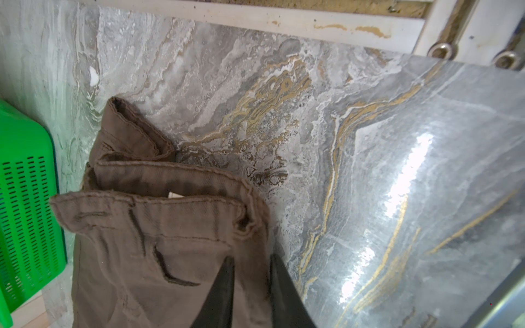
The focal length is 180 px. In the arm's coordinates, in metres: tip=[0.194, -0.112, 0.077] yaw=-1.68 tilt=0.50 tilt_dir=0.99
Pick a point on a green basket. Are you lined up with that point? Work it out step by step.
Green basket: pixel (31, 239)
Going straight down, the gripper lands at: (283, 206)
Error right in the image ~ -0.401 m
Error up in the image ~ -0.119 m
Image right, in the arm's axes = (cos(yaw), sin(yaw)) = (cos(-1.68), sin(-1.68)) = (-0.109, -0.994)
Image up, in the arm's axes = (-sin(yaw), cos(yaw)) = (0.994, -0.109)
Move = error right * image right + error up * image up = -0.401 * (-0.109, -0.994) + (-0.119) * (0.994, -0.109) = (-0.075, 0.412) m
Goal = tip + move = (0.194, -0.112) + (-0.075, 0.412) = (0.119, 0.300) m
Length of the move = sqrt((-0.075)**2 + 0.412**2) = 0.419 m
Lined up (within 0.02 m)? 0.419 >= 0.02, so no
